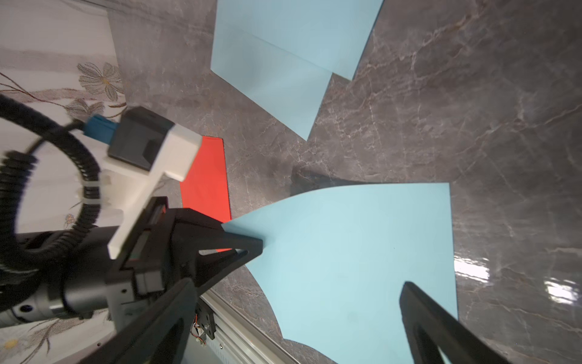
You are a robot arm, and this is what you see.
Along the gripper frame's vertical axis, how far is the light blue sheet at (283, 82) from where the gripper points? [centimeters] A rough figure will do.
The up/down offset of the light blue sheet at (283, 82) from the tool axis, in the gripper's own frame, is 8 cm up.
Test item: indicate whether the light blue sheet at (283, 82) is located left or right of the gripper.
Left!
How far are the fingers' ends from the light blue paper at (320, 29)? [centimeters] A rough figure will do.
About 18 cm from the light blue paper at (320, 29).
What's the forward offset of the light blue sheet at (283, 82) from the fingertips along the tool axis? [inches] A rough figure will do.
6 in from the fingertips.
